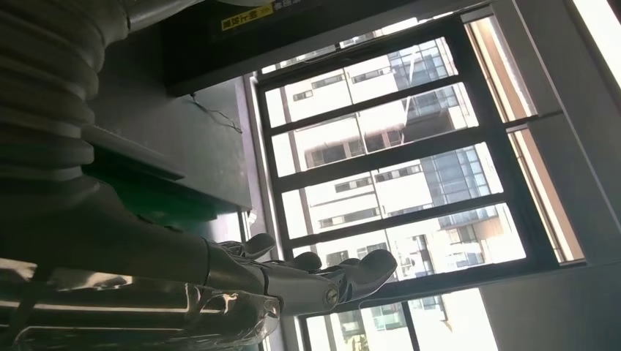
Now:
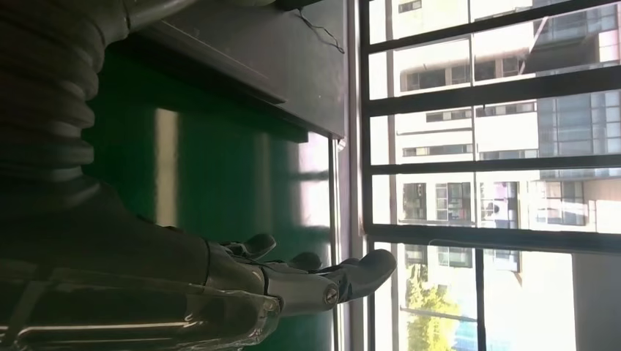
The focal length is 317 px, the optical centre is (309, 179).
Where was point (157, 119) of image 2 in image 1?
hidden
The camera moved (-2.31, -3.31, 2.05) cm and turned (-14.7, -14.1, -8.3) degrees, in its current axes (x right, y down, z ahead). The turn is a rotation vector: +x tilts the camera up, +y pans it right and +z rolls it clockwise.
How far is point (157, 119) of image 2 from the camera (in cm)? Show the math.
Match in image 1: hidden, so can't triangulate
Estimated depth ≈ 35.5 cm
